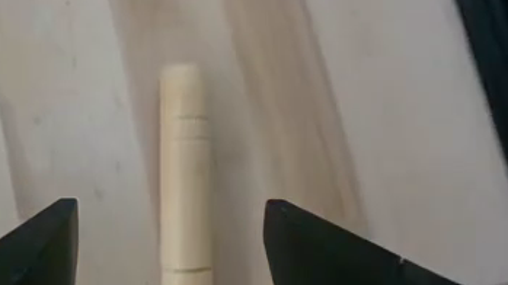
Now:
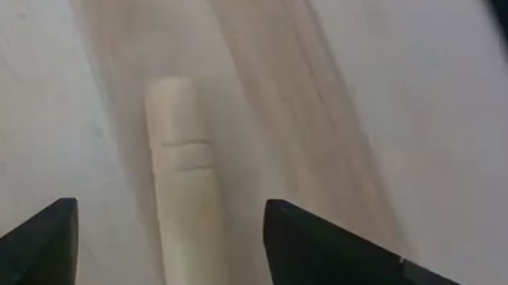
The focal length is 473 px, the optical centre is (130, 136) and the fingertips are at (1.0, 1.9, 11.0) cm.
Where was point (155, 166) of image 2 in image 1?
[162, 133]
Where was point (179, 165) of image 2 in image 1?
[182, 134]
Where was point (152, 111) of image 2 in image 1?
[164, 89]
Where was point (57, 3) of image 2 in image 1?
out of view
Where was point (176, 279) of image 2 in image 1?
[169, 224]
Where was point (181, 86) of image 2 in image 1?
[190, 72]
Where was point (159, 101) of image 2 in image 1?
[171, 82]
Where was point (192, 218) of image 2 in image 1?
[188, 176]
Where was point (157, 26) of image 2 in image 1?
[177, 19]
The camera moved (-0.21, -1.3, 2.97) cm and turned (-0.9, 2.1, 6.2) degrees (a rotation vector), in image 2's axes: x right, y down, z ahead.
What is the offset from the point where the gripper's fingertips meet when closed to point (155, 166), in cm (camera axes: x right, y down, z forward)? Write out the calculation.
Match in image 1: (162, 133)
Lens distortion: small
With the camera's turn undone = (162, 133) rotated by (0.9, -2.1, -6.2) degrees = (144, 123)
Parallax in y = 123 − 166 = -43 px
Pixels from centre = 123 − 136 = -13 px
Depth = (focal length × move down − pixels from centre × move ahead) ÷ parallax = (473 × (-1.3) − (-13) × 2.97) ÷ (-43) = (-614.9 − (-38.61)) ÷ (-43) = -576.29 ÷ (-43) = 13.4 cm
Right of the camera = (x − centre x) × depth ÷ focal length = (155 − 130) × 13.4 ÷ 473 = 0.7 cm
Down from the camera = (y − centre y) × depth ÷ focal length = (166 − 136) × 13.4 ÷ 473 = 0.8 cm
From the fingertips = (right, down, depth) − fingertips = (0.7, 0.8, 13.4) − (1.0, 1.9, 11.0) = (-0.3, -1.1, 2.4) cm
Between the fingers? no
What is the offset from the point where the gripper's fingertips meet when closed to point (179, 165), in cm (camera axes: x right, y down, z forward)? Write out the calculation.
Match in image 1: (182, 134)
Lens distortion: small
With the camera's turn undone = (182, 134) rotated by (0.9, -2.1, -6.2) degrees = (164, 122)
Parallax in y = 122 − 165 = -43 px
Pixels from centre = 122 − 136 = -14 px
Depth = (focal length × move down − pixels from centre × move ahead) ÷ parallax = (473 × (-1.3) − (-14) × 2.97) ÷ (-43) = (-614.9 − (-41.58)) ÷ (-43) = -573.32 ÷ (-43) = 13.3 cm
Right of the camera = (x − centre x) × depth ÷ focal length = (179 − 130) × 13.3 ÷ 473 = 1.4 cm
Down from the camera = (y − centre y) × depth ÷ focal length = (165 − 136) × 13.3 ÷ 473 = 0.8 cm
From the fingertips = (right, down, depth) − fingertips = (1.4, 0.8, 13.3) − (1.0, 1.9, 11.0) = (0.4, -1.1, 2.3) cm
Between the fingers? no
